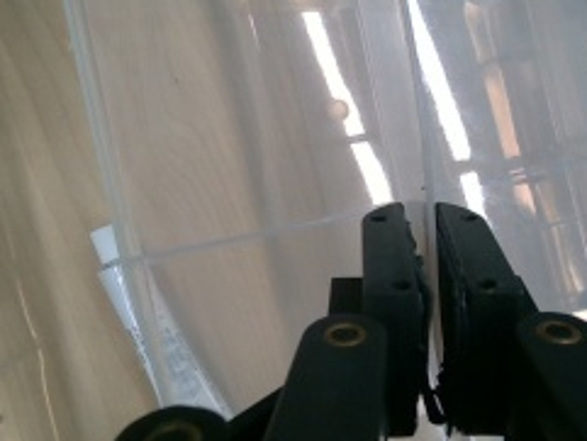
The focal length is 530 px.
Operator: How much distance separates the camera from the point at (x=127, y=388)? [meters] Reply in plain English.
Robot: From the lens, the point at (x=127, y=388) is about 0.27 m away.
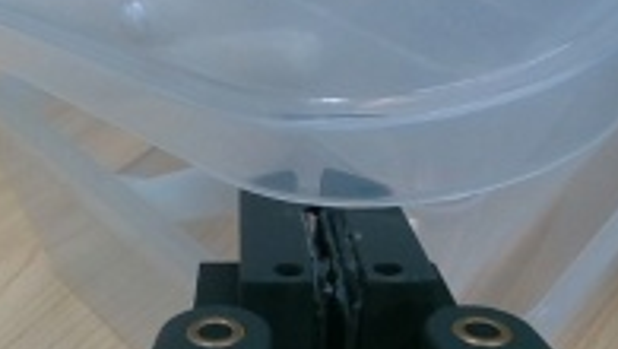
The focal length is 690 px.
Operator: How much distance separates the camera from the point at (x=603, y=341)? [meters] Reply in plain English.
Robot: From the lens, the point at (x=603, y=341) is about 0.23 m away.
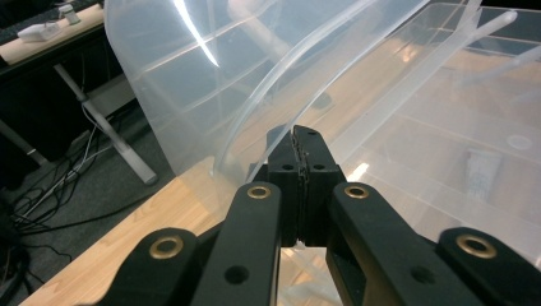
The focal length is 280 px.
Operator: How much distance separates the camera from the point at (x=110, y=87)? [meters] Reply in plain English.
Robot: From the lens, the point at (x=110, y=87) is about 1.44 m away.
